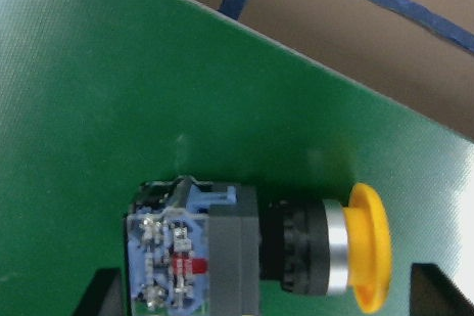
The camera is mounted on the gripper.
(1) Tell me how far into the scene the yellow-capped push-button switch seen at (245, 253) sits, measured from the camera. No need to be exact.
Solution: 13 centimeters
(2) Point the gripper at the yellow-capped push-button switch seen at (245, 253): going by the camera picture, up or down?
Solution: up
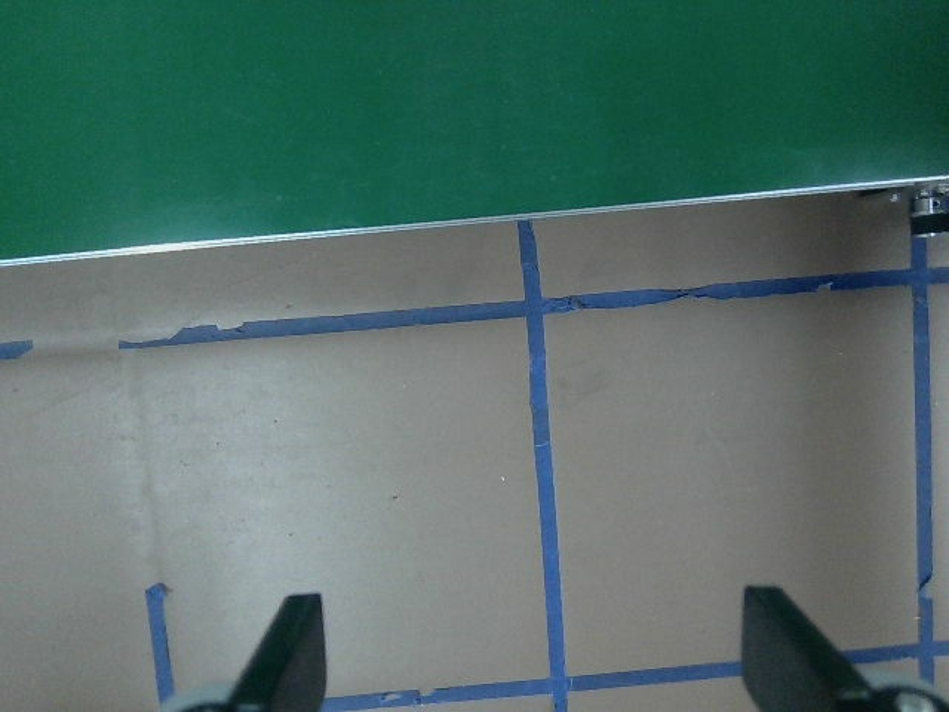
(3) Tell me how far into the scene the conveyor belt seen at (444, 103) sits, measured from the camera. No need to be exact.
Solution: 34 centimeters
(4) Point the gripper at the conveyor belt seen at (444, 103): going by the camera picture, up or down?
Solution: up
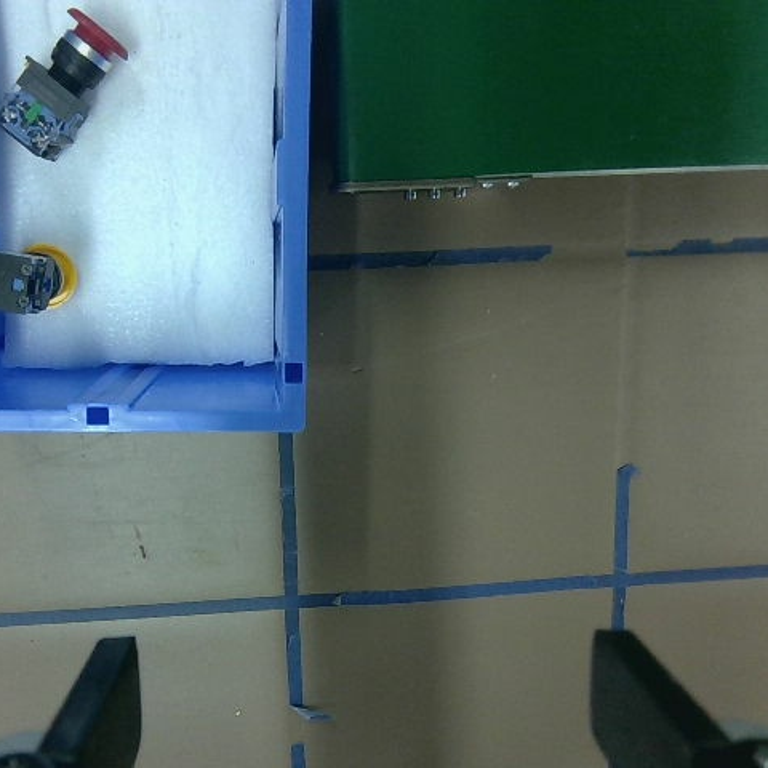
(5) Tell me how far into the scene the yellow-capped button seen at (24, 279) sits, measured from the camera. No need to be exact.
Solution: 38 centimeters
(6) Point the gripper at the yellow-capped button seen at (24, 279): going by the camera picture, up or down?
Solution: up
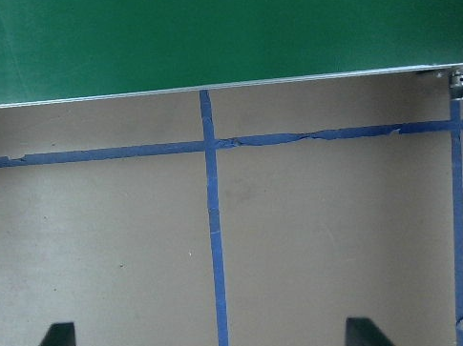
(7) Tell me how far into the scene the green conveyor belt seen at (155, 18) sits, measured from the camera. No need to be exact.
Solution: 34 centimeters
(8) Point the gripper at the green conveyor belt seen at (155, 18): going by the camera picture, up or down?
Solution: up
